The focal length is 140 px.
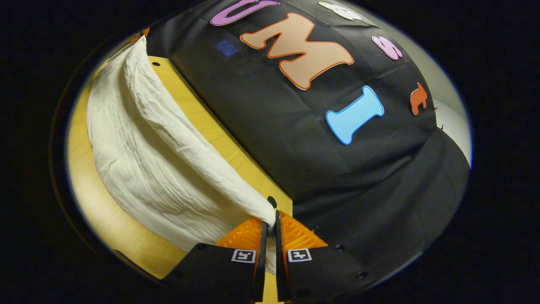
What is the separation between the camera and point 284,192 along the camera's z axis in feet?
1.997

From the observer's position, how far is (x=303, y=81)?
40.3cm

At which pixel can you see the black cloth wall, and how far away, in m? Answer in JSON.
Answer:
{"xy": [320, 160], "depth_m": 0.515}

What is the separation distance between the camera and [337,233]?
1.870 ft

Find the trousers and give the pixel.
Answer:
(147, 165)

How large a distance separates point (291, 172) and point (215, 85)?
51.0 cm

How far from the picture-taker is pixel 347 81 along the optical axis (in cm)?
38.7

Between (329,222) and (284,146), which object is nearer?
(284,146)

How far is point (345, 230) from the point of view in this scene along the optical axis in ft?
1.848

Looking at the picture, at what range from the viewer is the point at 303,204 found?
63.1 centimetres

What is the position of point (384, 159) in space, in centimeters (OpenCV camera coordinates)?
(59.7, 2.2, 52.6)

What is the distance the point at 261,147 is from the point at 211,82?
37.2cm

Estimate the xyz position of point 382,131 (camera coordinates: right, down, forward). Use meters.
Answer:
(0.531, -0.132, 0.466)

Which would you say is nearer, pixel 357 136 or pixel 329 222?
pixel 357 136

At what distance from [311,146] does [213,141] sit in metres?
0.356

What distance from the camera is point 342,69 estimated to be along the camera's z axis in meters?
0.363

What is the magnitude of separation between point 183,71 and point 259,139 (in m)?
0.536

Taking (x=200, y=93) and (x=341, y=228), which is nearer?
(x=200, y=93)

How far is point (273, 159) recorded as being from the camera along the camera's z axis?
0.534 m
